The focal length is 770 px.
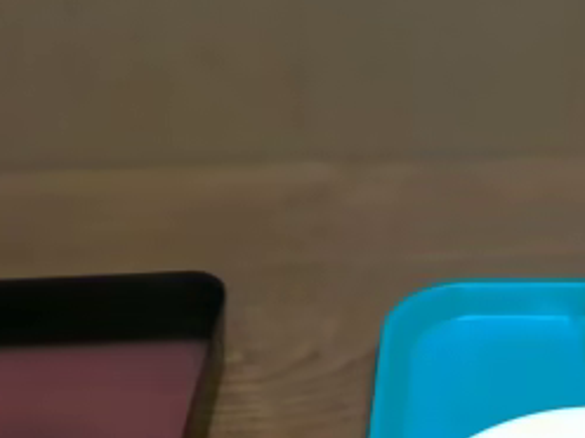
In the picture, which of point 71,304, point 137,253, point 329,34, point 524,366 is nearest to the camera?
point 524,366

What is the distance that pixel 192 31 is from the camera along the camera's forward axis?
60.6cm

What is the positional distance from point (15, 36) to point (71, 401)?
1.157ft

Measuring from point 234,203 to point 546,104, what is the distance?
0.833 feet

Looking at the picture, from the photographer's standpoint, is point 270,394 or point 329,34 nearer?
point 270,394

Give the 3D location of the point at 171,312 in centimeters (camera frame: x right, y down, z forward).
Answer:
(-6.1, 4.9, 40.8)

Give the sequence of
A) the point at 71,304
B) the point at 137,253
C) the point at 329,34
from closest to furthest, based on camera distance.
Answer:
the point at 71,304 → the point at 137,253 → the point at 329,34

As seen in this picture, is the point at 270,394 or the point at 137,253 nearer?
the point at 270,394

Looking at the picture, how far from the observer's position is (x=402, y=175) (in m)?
0.586

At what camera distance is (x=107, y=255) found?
0.519 m

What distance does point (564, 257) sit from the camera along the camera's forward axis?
0.455m

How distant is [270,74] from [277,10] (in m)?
0.049

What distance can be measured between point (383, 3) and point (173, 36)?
16.2 centimetres

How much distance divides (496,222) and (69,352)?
27.5cm

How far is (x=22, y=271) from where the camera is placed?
0.512m

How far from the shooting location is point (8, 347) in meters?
0.425

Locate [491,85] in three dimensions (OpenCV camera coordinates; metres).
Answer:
(0.156, -0.104, 0.588)

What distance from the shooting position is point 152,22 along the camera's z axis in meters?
0.607

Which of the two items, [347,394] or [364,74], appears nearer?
[347,394]

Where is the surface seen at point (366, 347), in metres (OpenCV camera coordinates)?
(0.040, 0.067, 0.398)

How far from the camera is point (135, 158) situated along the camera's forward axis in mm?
662

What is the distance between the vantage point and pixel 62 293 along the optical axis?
410 millimetres

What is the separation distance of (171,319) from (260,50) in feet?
0.881
